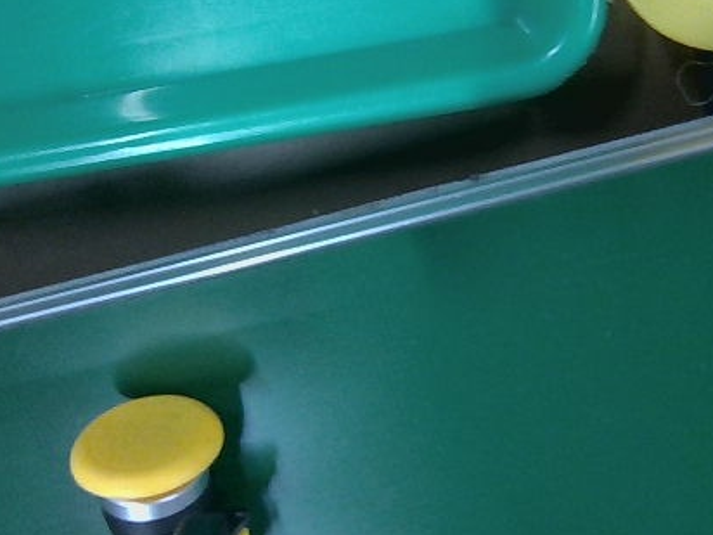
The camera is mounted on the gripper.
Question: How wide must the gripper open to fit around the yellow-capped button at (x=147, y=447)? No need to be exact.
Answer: 4 centimeters

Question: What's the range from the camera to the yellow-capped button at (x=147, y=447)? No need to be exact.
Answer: 21 centimeters

